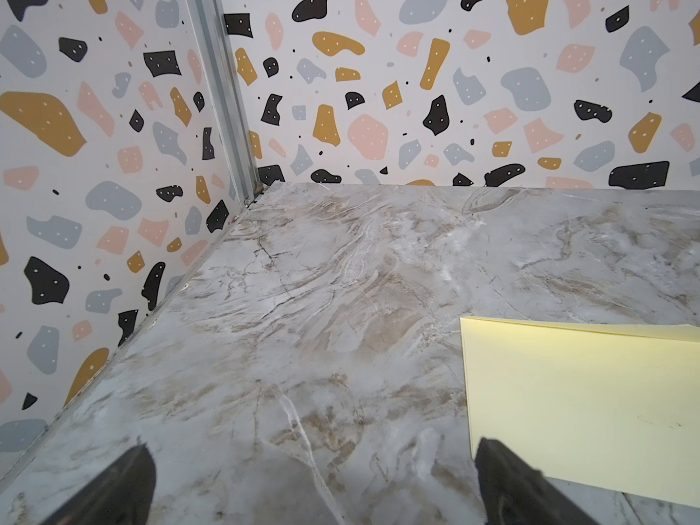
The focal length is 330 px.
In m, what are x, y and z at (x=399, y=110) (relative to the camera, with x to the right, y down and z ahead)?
(0.063, -0.189, 0.457)

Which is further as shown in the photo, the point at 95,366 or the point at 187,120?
the point at 187,120

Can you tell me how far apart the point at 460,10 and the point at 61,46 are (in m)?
0.400

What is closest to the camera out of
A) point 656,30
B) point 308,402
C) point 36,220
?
point 308,402

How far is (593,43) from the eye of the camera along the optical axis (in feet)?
1.281

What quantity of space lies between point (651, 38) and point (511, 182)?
6.78 inches

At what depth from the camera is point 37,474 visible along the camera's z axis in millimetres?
185

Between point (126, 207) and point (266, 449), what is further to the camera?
point (126, 207)

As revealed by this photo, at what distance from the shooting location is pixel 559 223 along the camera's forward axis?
1.250 ft

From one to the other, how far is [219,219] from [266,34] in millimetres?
245

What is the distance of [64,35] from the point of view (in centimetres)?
26.9

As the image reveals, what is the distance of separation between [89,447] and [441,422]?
0.235 metres

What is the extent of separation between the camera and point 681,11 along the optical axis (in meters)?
0.368

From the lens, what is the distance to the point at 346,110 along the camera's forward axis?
0.469 metres

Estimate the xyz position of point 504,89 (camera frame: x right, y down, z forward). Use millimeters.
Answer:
(183, -193, 426)

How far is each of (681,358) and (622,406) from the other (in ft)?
0.214

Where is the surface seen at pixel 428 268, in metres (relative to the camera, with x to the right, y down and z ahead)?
(0.074, 0.007, 0.331)

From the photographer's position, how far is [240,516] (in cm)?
16.8

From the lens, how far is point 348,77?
1.463 feet

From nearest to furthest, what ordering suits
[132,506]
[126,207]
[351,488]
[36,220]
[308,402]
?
[132,506] < [351,488] < [308,402] < [36,220] < [126,207]

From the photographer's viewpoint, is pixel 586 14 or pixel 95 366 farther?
pixel 586 14

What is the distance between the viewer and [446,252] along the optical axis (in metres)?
0.350

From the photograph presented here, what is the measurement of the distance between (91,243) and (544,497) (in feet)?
1.239
